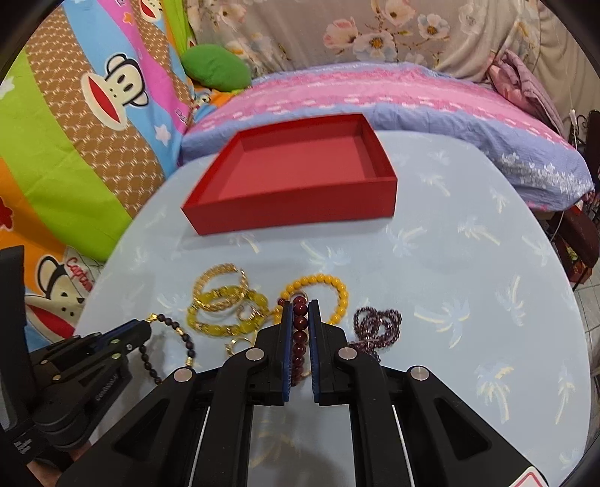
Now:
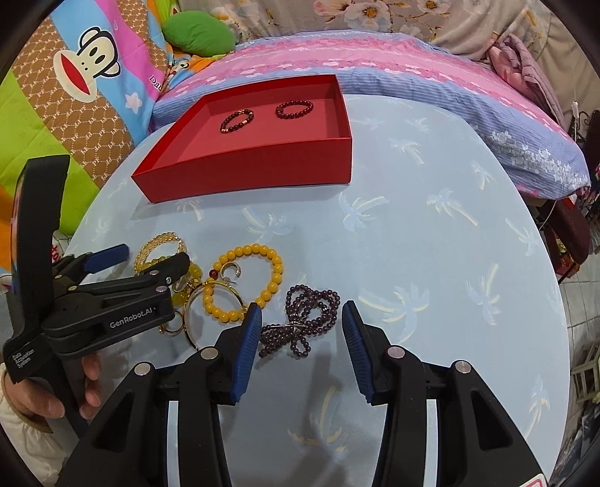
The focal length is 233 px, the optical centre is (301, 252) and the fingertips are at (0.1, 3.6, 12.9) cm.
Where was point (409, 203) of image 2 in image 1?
[444, 231]
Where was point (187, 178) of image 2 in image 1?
[242, 213]
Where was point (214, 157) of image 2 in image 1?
[266, 195]
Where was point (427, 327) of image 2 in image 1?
[470, 333]
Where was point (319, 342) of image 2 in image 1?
[387, 354]
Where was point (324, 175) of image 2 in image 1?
[371, 211]
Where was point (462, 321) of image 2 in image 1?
[496, 325]
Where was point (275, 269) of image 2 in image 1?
[341, 295]
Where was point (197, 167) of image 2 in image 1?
[248, 204]
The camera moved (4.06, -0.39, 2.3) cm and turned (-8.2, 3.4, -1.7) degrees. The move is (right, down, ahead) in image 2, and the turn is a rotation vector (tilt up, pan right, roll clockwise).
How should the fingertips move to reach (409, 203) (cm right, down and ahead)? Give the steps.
In image 1: (444, 231)
Lens distortion: too large to triangulate
Depth ≈ 19.2 cm
Right of the camera ≈ 9.9 cm
Down from the camera ≈ -4.4 cm
From the fingertips = (right, down, depth) - fingertips = (9.9, -4.4, 19.2) - (0.1, 3.6, 12.9) = (9.8, -8.0, 6.3) cm
Is that point where the fingertips would close? no
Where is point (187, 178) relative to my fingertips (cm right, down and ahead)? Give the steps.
In image 1: (242, 213)
Lens distortion: too large to triangulate
Depth ≈ 21.3 cm
Right of the camera ≈ -11.8 cm
Down from the camera ≈ -7.6 cm
From the fingertips = (right, down, depth) - fingertips = (-11.8, -7.6, 21.3) - (0.1, 3.6, 12.9) = (-11.9, -11.2, 8.4) cm
Is that point where the fingertips would close? no
